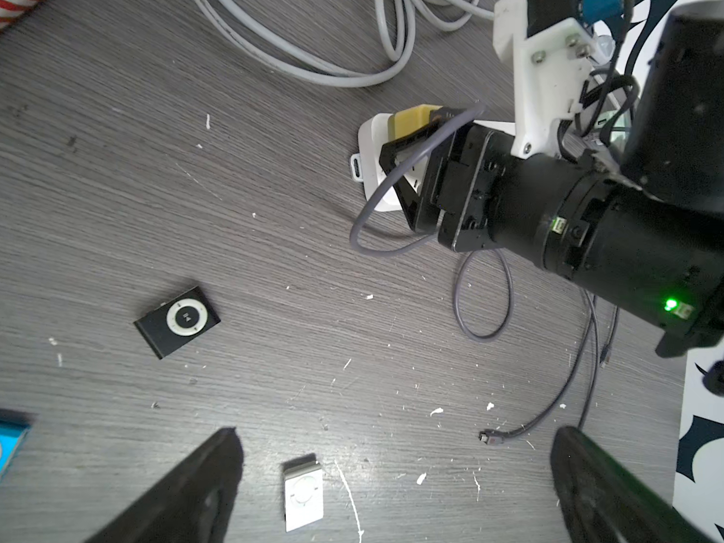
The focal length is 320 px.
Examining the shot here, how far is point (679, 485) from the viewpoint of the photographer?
59.8 centimetres

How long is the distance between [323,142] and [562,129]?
178 mm

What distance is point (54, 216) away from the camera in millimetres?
205

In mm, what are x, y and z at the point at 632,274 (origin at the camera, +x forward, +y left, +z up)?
(128, -116, -1)

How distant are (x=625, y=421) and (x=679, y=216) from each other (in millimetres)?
524

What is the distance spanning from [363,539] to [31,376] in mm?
266

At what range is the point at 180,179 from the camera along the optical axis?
0.231m

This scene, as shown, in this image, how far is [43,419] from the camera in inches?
8.04

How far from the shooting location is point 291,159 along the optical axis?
10.28 inches

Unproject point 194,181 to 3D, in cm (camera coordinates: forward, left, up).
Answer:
(23.4, 11.4, 5.8)

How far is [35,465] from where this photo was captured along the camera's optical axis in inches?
8.01

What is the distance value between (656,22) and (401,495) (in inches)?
26.48

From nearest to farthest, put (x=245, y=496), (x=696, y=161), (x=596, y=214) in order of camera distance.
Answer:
1. (x=696, y=161)
2. (x=596, y=214)
3. (x=245, y=496)

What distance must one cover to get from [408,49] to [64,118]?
256 mm

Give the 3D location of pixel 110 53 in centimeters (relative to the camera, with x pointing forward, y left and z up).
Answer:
(21.4, 15.5, 12.7)

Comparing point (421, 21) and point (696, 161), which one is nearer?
point (696, 161)

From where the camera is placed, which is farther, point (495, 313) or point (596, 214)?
point (495, 313)

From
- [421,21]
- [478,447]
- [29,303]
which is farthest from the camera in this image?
[478,447]

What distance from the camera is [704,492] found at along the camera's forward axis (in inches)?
22.26

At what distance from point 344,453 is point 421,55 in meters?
0.358

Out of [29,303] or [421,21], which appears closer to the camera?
[29,303]

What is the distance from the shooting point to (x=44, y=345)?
0.204 meters

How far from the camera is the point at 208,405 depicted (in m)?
0.239
